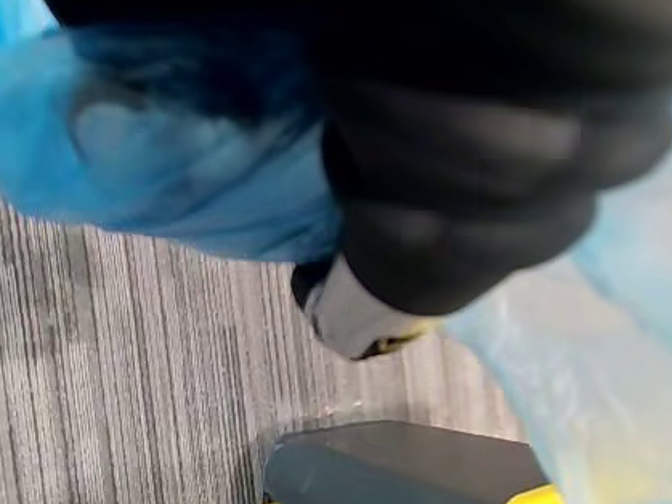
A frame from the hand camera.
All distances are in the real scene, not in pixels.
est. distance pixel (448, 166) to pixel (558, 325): 0.09 m
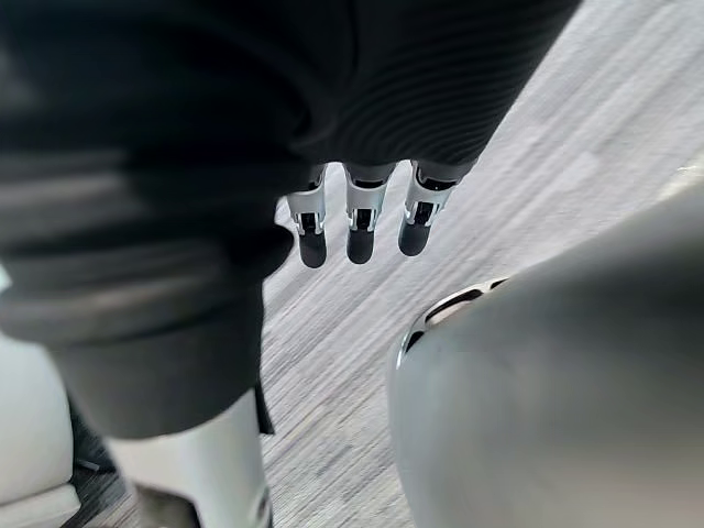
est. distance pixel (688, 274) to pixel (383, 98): 0.12 m
